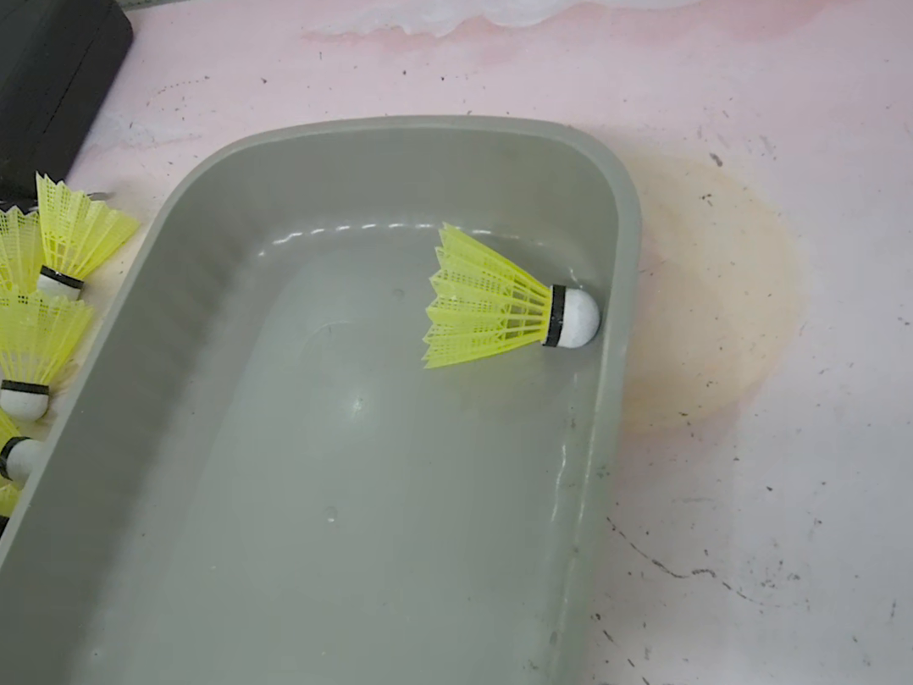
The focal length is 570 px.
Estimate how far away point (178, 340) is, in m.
0.326
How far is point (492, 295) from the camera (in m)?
0.250
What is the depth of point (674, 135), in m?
0.302
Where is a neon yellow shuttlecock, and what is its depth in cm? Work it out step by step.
Location: (88, 230)
Endpoints: (44, 292), (89, 197)
Size in the image = √((89 - 44)² + (292 - 197)²) = 105 px
Actual size ≈ 6.9 cm
Distance = focal length · actual size / size in the image = 570 · 6.9 / 105 = 37.5 cm
